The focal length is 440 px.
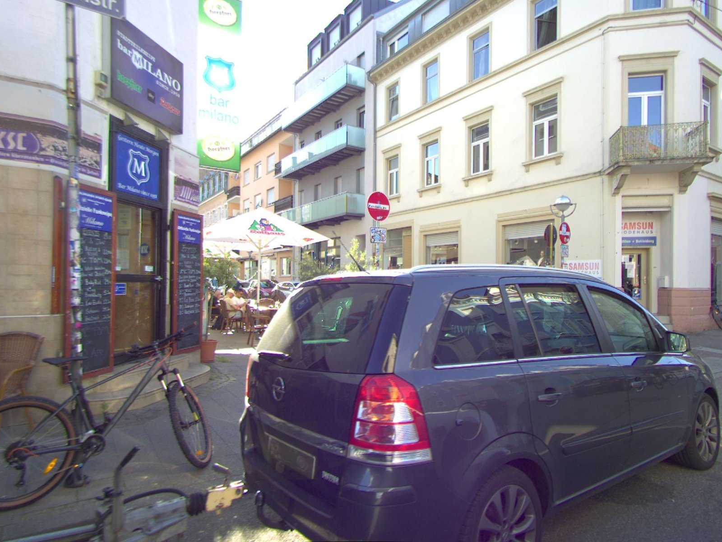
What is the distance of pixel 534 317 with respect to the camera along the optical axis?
259 cm

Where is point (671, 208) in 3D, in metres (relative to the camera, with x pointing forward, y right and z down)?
(13.05, 9.20, -1.75)

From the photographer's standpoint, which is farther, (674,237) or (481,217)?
(481,217)

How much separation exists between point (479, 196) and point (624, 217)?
5208mm

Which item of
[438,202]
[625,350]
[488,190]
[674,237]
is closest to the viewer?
[625,350]

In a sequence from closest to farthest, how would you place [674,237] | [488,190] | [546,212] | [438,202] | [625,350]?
[625,350], [674,237], [546,212], [488,190], [438,202]

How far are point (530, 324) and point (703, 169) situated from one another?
15310mm

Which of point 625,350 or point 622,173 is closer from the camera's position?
point 625,350

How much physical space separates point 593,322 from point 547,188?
1330 cm

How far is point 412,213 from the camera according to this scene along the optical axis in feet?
68.7

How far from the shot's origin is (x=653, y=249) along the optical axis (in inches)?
548

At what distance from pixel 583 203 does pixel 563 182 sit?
3.31 ft

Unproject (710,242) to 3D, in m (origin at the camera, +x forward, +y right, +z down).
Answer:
(15.73, 12.51, -0.96)

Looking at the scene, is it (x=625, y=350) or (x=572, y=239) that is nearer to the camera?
(x=625, y=350)

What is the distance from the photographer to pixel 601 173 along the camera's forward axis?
1352cm

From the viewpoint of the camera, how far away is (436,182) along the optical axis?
19.5 meters

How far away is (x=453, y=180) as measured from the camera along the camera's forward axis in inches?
739

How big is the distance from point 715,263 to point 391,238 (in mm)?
13738

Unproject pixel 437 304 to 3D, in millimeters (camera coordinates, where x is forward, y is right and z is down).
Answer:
(2250, 401, 163)

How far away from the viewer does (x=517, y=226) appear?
1625 centimetres

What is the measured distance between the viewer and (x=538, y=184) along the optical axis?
1531 centimetres

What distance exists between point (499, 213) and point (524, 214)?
3.57ft

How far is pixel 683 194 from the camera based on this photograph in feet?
42.9
